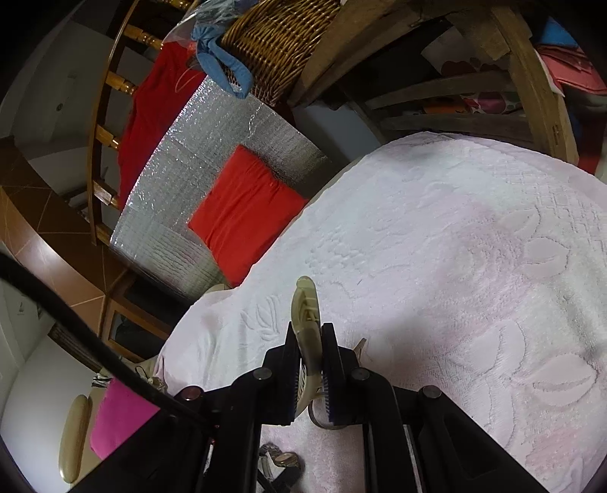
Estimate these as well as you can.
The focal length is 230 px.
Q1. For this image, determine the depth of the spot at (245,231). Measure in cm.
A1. The camera is separated from the spot at (245,231) by 77.5 cm.

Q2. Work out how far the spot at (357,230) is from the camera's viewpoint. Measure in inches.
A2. In this image, the depth of the spot at (357,230) is roughly 13.7 in.

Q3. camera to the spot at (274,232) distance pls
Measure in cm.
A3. The spot at (274,232) is at a depth of 74.5 cm.

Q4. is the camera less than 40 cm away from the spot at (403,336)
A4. yes

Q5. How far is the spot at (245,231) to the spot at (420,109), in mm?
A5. The segment joining the spot at (245,231) and the spot at (420,109) has a length of 778 mm.

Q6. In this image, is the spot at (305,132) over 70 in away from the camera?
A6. no

